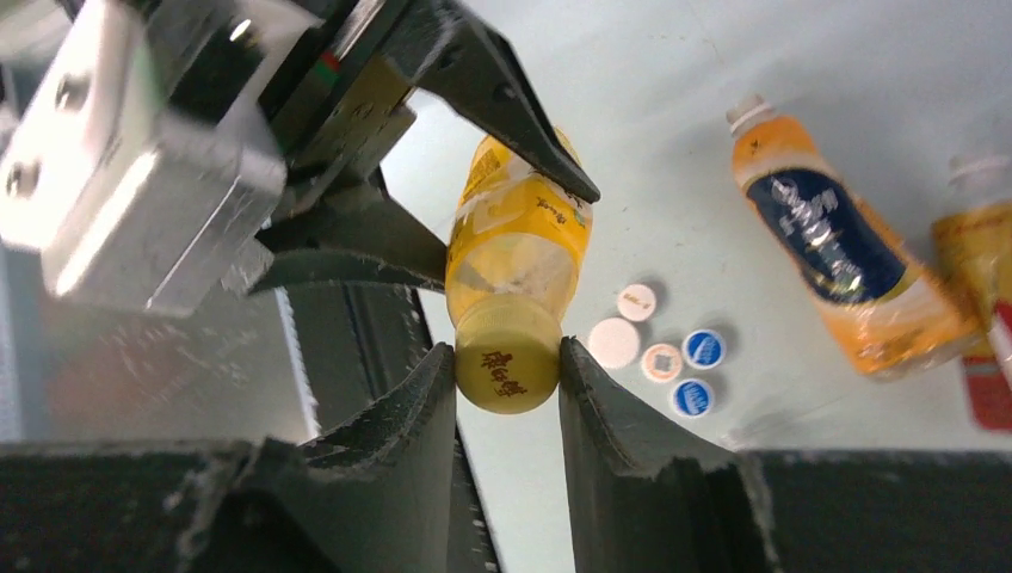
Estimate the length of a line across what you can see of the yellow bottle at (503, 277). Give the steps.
True size ≈ 4.6 cm
Endpoints: (447, 265), (574, 293)
Size in pixels = √((574 - 447)² + (293 - 265)²) = 130 px
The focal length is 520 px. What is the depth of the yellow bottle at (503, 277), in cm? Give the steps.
Distance from the camera = focal length · true size / size in pixels = 520 · 4.6 / 130 = 18.4 cm
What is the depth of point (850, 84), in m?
0.392
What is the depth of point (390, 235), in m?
0.209
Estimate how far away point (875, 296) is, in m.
0.317
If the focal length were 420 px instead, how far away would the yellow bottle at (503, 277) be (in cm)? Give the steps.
Distance from the camera = focal length · true size / size in pixels = 420 · 4.6 / 130 = 14.9 cm
